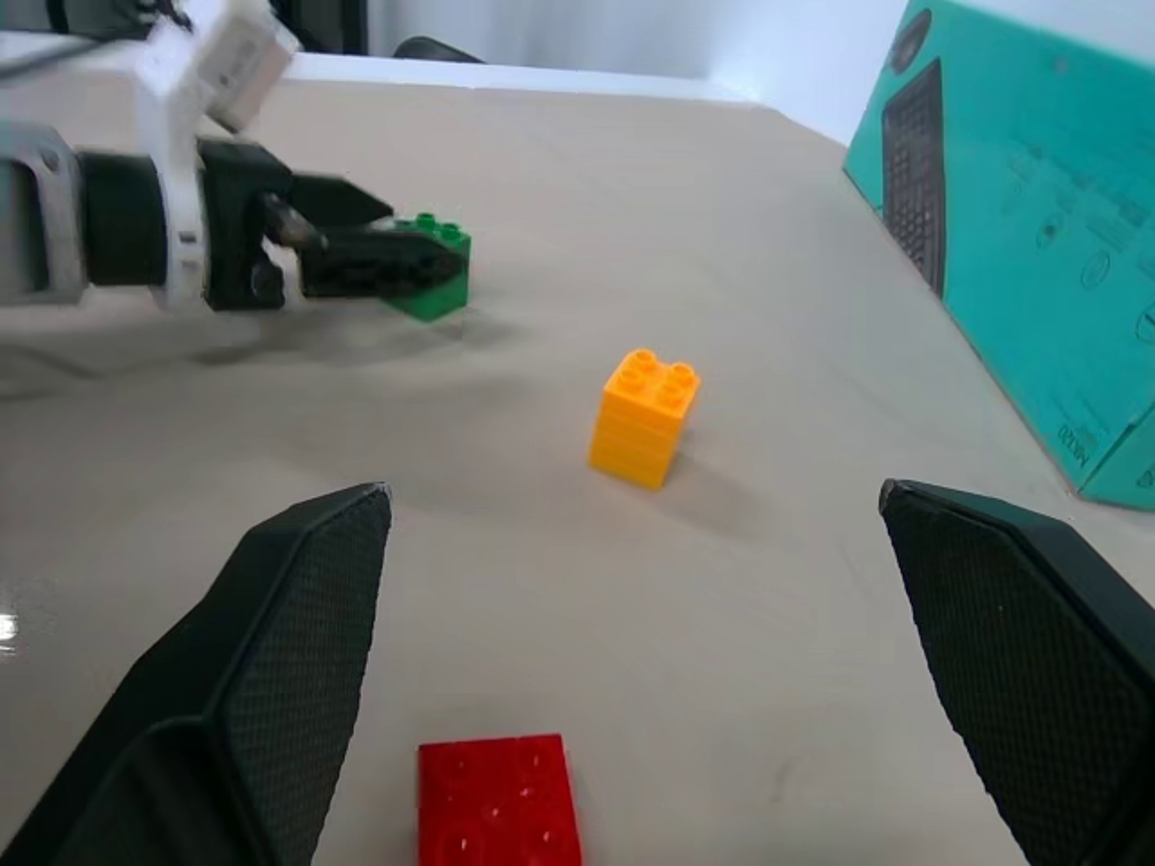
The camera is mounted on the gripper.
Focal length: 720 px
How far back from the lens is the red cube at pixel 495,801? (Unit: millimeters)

142 mm

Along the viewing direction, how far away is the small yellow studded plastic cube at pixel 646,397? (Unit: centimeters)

25.2 cm

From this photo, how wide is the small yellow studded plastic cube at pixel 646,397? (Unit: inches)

1.1 in

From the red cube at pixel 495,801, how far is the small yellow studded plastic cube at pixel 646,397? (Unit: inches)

5.8 in

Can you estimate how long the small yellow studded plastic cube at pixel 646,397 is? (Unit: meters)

0.045 m

